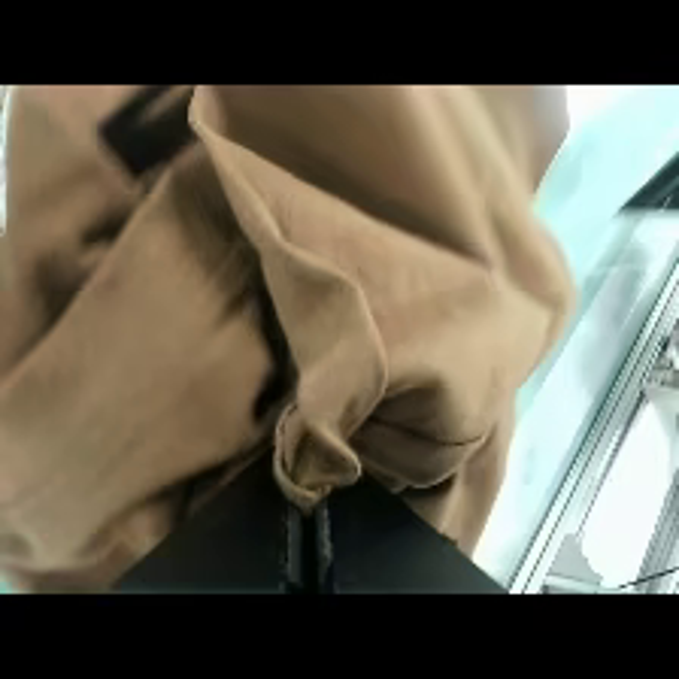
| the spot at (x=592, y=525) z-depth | 42.5 centimetres |
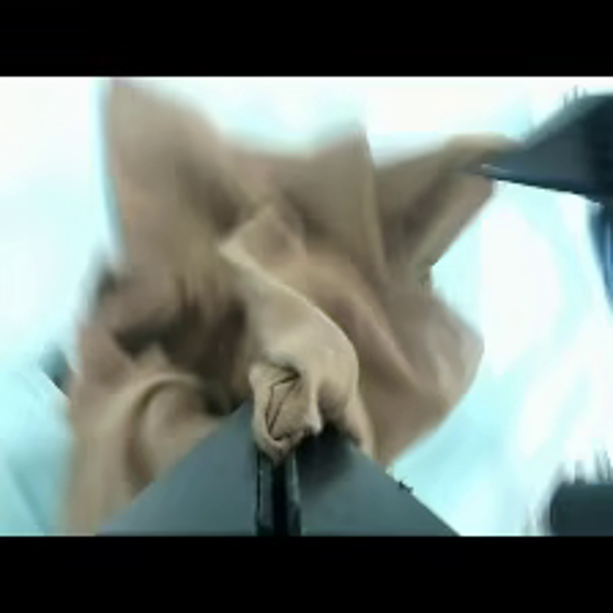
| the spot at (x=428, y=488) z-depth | 51.1 centimetres |
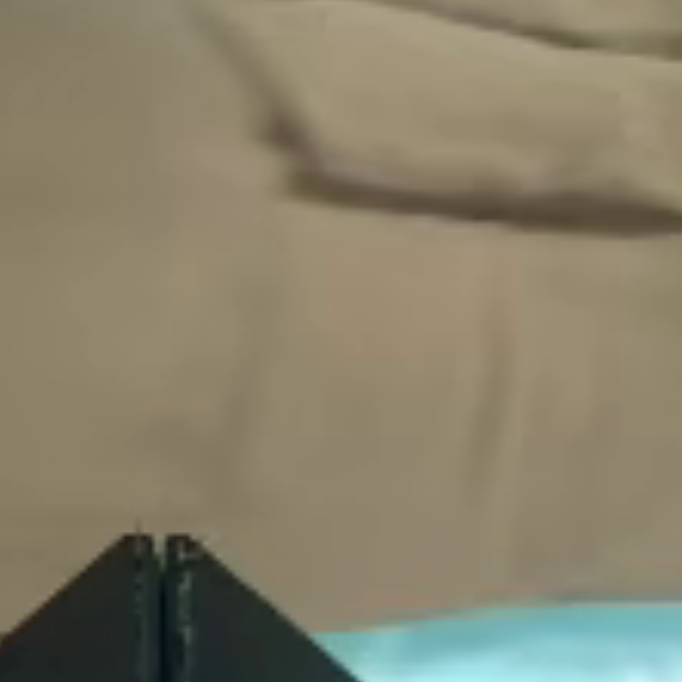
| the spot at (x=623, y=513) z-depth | 38.4 centimetres |
